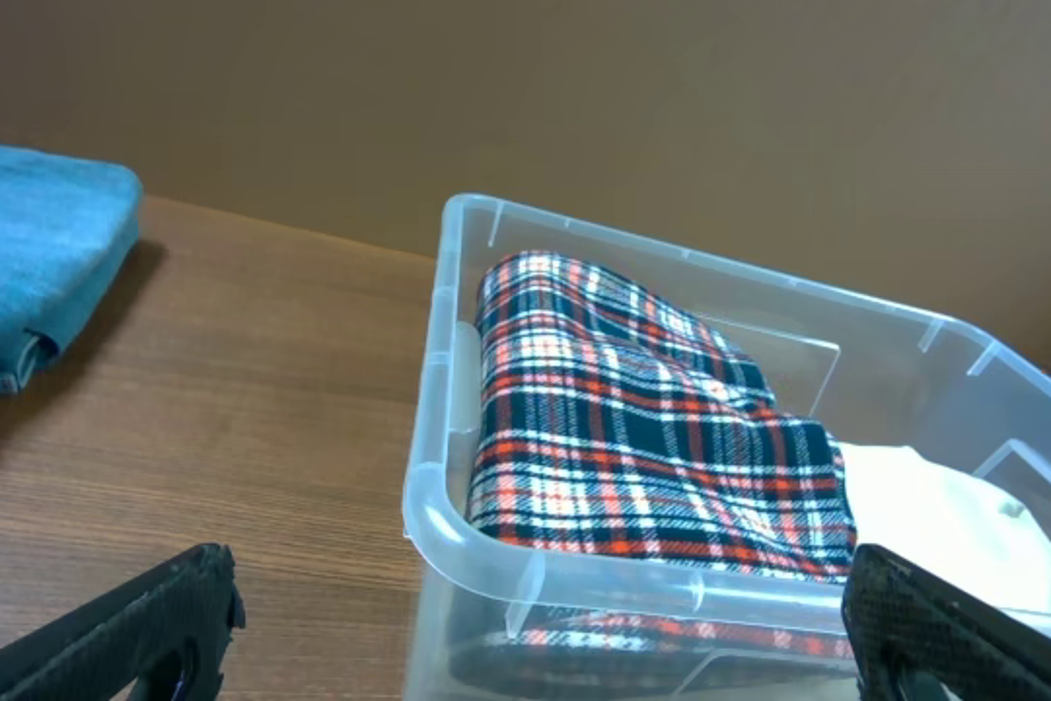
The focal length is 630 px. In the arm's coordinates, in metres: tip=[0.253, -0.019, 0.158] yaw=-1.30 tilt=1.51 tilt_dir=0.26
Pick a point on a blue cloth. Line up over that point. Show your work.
Blue cloth: pixel (26, 211)
Spot straight below the gripper: below the image
Offset right in the image: about -0.294 m
Offset up in the image: about 0.304 m
Image right, in the arm's axes = (cos(yaw), sin(yaw)) = (cos(-1.30), sin(-1.30)) = (0.267, -0.964)
Image up, in the arm's axes = (-sin(yaw), cos(yaw)) = (0.964, 0.267)
Move = offset right * image right + offset up * image up = -0.294 * (0.267, -0.964) + 0.304 * (0.964, 0.267) = (0.215, 0.365) m
Goal = tip + move = (0.253, -0.019) + (0.215, 0.365) = (0.468, 0.346) m
Length of the move = sqrt(0.215^2 + 0.365^2) = 0.424 m
Lined up before moving (within 0.02 m)? 0.424 >= 0.02, so no
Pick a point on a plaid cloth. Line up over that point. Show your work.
Plaid cloth: pixel (649, 464)
Spot straight below the gripper: below the image
Offset right in the image: about 0.063 m
Offset up in the image: about 0.128 m
Image right, in the arm's axes = (cos(yaw), sin(yaw)) = (cos(-1.30), sin(-1.30)) = (0.267, -0.964)
Image up, in the arm's axes = (-sin(yaw), cos(yaw)) = (0.964, 0.267)
Move = offset right * image right + offset up * image up = 0.063 * (0.267, -0.964) + 0.128 * (0.964, 0.267) = (0.140, -0.027) m
Goal = tip + move = (0.253, -0.019) + (0.140, -0.027) = (0.393, -0.046) m
Length of the move = sqrt(0.140^2 + (-0.027)^2) = 0.143 m
Lined up before moving (within 0.02 m)? 0.143 >= 0.02, so no
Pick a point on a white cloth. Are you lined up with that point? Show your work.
White cloth: pixel (935, 513)
Spot straight below the gripper: below the image
Offset right in the image: about 0.256 m
Offset up in the image: about 0.195 m
Image right, in the arm's axes = (cos(yaw), sin(yaw)) = (cos(-1.30), sin(-1.30)) = (0.267, -0.964)
Image up, in the arm's axes = (-sin(yaw), cos(yaw)) = (0.964, 0.267)
Move = offset right * image right + offset up * image up = 0.256 * (0.267, -0.964) + 0.195 * (0.964, 0.267) = (0.256, -0.195) m
Goal = tip + move = (0.253, -0.019) + (0.256, -0.195) = (0.509, -0.214) m
Length of the move = sqrt(0.256^2 + (-0.195)^2) = 0.322 m
Lined up (within 0.02 m)? 0.322 >= 0.02, so no
